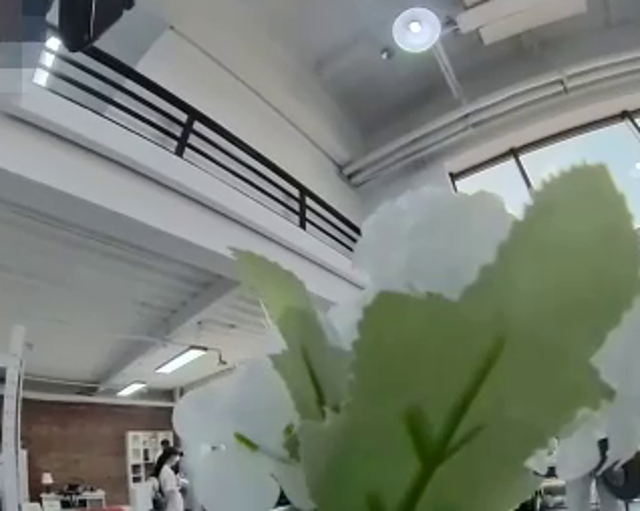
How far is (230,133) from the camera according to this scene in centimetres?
281.4

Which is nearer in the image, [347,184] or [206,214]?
[206,214]

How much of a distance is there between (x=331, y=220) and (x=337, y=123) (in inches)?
71.12

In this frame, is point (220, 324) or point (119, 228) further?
point (220, 324)

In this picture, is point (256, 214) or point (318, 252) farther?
point (318, 252)

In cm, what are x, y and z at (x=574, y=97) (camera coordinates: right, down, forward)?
(305.2, -230.7, 310.0)

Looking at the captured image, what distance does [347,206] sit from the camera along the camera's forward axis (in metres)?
4.375

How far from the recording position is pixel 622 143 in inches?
107.41

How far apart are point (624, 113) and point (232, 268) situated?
16.142 feet

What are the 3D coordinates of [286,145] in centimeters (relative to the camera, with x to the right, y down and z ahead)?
(-41.7, -133.1, 386.0)

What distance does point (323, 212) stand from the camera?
12.064 feet

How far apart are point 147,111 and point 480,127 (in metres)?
3.717

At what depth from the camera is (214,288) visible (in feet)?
8.903

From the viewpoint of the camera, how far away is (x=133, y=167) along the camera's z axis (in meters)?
1.709

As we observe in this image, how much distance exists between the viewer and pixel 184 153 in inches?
95.20

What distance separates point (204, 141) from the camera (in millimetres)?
2588

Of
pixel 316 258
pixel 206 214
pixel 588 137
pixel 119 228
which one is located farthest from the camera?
pixel 588 137

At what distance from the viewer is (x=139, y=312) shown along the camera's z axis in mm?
3078

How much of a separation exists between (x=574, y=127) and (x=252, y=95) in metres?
4.059

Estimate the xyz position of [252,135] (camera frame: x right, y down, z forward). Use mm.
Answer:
(-742, -1306, 3446)

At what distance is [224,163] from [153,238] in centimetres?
121.3

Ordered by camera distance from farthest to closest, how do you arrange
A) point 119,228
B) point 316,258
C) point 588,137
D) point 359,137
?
point 359,137 → point 588,137 → point 316,258 → point 119,228

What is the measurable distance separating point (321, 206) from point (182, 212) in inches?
76.63
